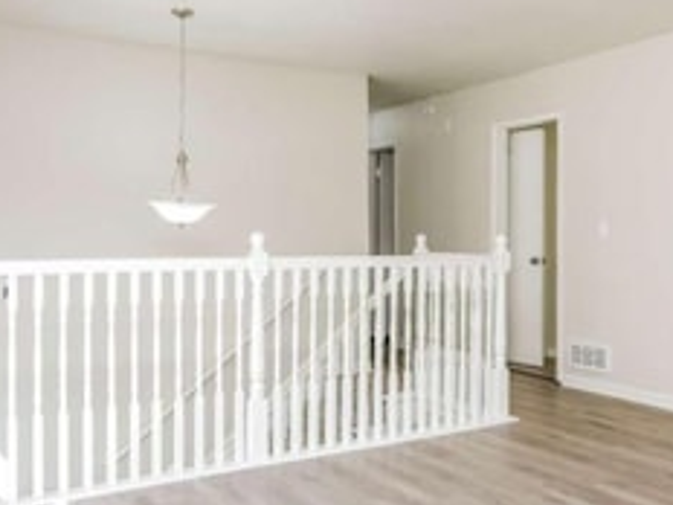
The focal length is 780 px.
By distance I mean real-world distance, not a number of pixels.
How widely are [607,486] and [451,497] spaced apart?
28.8 inches

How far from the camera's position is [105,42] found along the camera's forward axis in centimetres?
570

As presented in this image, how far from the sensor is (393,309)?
460 centimetres

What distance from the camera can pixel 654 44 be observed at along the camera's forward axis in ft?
16.3

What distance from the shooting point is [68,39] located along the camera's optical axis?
5.60 meters

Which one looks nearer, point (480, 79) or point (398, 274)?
point (398, 274)

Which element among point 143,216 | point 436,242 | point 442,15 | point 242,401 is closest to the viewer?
point 242,401

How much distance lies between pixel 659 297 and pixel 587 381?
95cm

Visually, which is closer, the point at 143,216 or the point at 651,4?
the point at 651,4

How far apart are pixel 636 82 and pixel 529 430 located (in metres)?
2.52

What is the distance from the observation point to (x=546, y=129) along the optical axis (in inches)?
257

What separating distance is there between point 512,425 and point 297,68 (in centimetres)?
330

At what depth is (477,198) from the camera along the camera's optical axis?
6826 millimetres

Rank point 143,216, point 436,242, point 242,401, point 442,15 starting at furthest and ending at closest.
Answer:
point 436,242
point 143,216
point 442,15
point 242,401

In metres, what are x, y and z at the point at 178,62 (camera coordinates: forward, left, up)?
(5.91, 1.07, 1.38)

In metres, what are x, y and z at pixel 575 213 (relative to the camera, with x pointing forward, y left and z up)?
(5.71, -1.86, 0.30)

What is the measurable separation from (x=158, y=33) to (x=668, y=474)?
421cm

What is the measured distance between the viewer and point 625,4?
4.25 metres

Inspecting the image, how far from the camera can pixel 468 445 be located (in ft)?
13.7

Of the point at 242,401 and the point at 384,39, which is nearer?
the point at 242,401

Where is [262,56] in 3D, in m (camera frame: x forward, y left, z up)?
(6.01, 0.49, 1.47)

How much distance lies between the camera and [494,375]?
15.4 feet

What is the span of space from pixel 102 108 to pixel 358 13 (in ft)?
6.59
